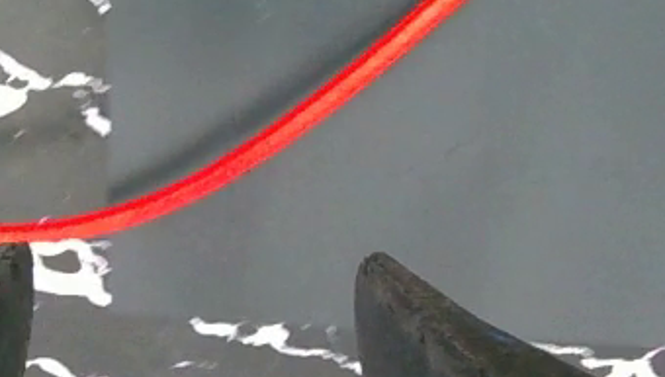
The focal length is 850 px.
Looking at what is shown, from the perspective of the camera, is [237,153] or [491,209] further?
[491,209]

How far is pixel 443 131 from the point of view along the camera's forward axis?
0.194m

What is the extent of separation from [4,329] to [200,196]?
0.224 ft

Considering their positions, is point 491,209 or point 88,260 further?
point 88,260

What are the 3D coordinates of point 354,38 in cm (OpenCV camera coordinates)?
(0.4, -3.2, 18.0)

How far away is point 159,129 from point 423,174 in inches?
2.41

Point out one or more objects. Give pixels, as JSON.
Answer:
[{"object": "red cable", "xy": [270, 143]}]

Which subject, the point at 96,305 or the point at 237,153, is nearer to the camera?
the point at 237,153

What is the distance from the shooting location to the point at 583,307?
224 millimetres

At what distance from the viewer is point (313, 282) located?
0.702 ft

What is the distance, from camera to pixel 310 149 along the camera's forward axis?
0.636 ft

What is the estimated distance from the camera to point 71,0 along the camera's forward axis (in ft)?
0.635

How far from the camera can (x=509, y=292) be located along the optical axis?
0.220m

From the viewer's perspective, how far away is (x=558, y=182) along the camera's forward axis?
0.204 m

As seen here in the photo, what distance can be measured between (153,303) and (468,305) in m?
0.080

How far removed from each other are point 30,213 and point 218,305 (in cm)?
5.8

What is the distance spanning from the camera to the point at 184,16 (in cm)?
17.4

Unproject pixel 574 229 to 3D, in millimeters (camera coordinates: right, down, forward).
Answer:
(56, 10, 211)
